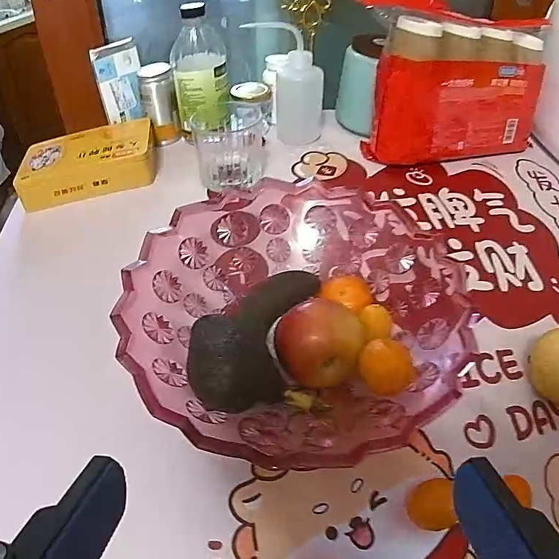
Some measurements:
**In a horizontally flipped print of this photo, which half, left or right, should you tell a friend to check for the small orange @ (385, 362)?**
left

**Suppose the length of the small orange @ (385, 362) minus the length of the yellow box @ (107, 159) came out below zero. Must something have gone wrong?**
no

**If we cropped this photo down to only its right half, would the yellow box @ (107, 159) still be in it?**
no

